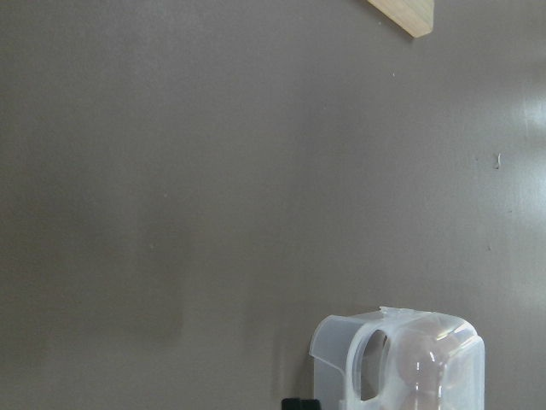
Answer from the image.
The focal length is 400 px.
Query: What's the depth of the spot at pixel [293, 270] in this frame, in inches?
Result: It's roughly 9.3 inches from the lens.
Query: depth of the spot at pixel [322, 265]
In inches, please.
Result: Close to 10.0 inches.
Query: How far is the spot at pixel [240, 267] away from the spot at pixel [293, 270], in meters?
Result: Best guess: 0.040 meters.
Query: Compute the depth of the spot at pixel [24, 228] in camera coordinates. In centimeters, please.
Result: The spot at pixel [24, 228] sits about 14.7 centimeters away.
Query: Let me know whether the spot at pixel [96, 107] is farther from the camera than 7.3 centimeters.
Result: Yes
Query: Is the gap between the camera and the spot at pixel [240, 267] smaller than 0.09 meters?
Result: No
